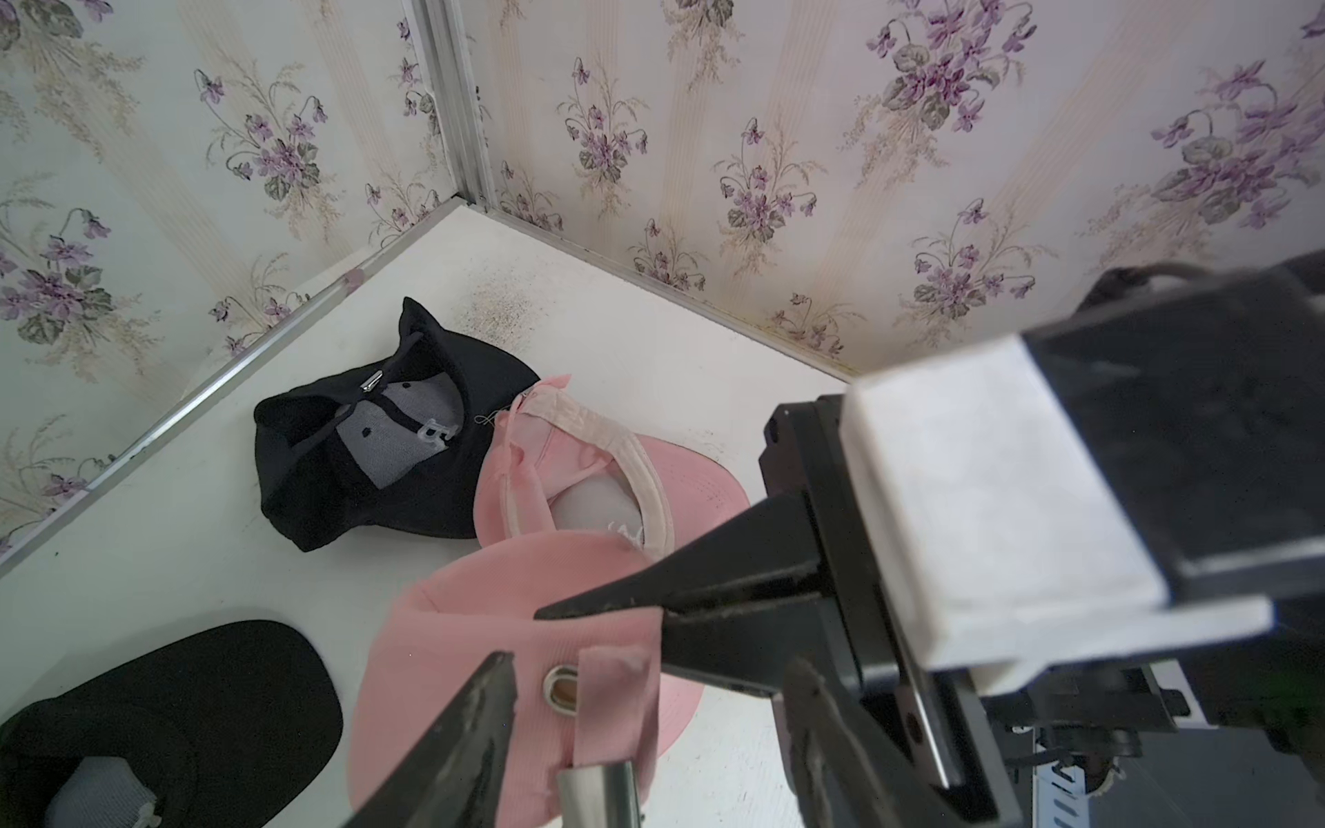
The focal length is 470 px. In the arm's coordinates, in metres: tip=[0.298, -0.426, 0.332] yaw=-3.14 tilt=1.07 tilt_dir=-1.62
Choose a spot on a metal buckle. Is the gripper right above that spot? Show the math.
Metal buckle: pixel (599, 792)
Spot straight below the gripper: (647, 682)
Gap right in the picture ≈ -0.010 m
Gap up in the picture ≈ -0.020 m
Picture right, in the arm's axes = (cos(yaw), sin(yaw)) = (cos(-3.14), sin(-3.14)) = (-1.000, -0.002)
Picture up, in the arm's axes = (-sin(yaw), cos(yaw)) = (0.002, -1.000)
Move = gap right × picture right + gap up × picture up = -0.010 × (-1.000, -0.002) + (-0.020) × (0.002, -1.000) = (0.010, 0.020) m
Goal = tip + move = (0.298, -0.426) + (0.010, 0.020) = (0.308, -0.406) m
Length of the move = √(0.010² + 0.020²) = 0.022 m
Lined up (within 0.02 m)? 0.022 ≥ 0.02, so no
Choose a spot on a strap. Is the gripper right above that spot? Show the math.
Strap: pixel (620, 702)
Spot straight below the gripper: (647, 682)
Gap right in the picture ≈ -0.007 m
Gap up in the picture ≈ -0.004 m
Picture right, in the arm's axes = (cos(yaw), sin(yaw)) = (cos(-3.14), sin(-3.14)) = (-1.000, -0.002)
Picture up, in the arm's axes = (-sin(yaw), cos(yaw)) = (0.002, -1.000)
Move = gap right × picture right + gap up × picture up = -0.007 × (-1.000, -0.002) + (-0.004) × (0.002, -1.000) = (0.007, 0.004) m
Goal = tip + move = (0.298, -0.426) + (0.007, 0.004) = (0.305, -0.422) m
Length of the move = √(0.007² + 0.004²) = 0.008 m
Lined up (within 0.02 m)? 0.008 < 0.02, so yes
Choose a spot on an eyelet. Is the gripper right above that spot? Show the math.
Eyelet: pixel (563, 685)
Spot straight below the gripper: (647, 682)
Gap right in the picture ≈ -0.020 m
Gap up in the picture ≈ 0.000 m
Picture right, in the arm's axes = (cos(yaw), sin(yaw)) = (cos(-3.14), sin(-3.14)) = (-1.000, -0.002)
Picture up, in the arm's axes = (-sin(yaw), cos(yaw)) = (0.002, -1.000)
Move = gap right × picture right + gap up × picture up = -0.020 × (-1.000, -0.002) + 0.000 × (0.002, -1.000) = (0.020, 0.000) m
Goal = tip + move = (0.298, -0.426) + (0.020, 0.000) = (0.318, -0.426) m
Length of the move = √(0.020² + 0.000²) = 0.02000 m
Lined up (within 0.02 m)? 0.02000 ≥ 0.02, so no
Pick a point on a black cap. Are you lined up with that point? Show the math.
Black cap: pixel (323, 466)
Spot straight below the gripper: (647, 682)
Gap right in the picture ≈ -0.272 m
Gap up in the picture ≈ 0.183 m
Picture right, in the arm's axes = (cos(yaw), sin(yaw)) = (cos(-3.14), sin(-3.14)) = (-1.000, -0.002)
Picture up, in the arm's axes = (-sin(yaw), cos(yaw)) = (0.002, -1.000)
Move = gap right × picture right + gap up × picture up = -0.272 × (-1.000, -0.002) + 0.183 × (0.002, -1.000) = (0.272, -0.182) m
Goal = tip + move = (0.298, -0.426) + (0.272, -0.182) = (0.570, -0.608) m
Length of the move = √(0.272² + (-0.182)²) = 0.327 m
Lined up (within 0.02 m)? 0.327 ≥ 0.02, so no
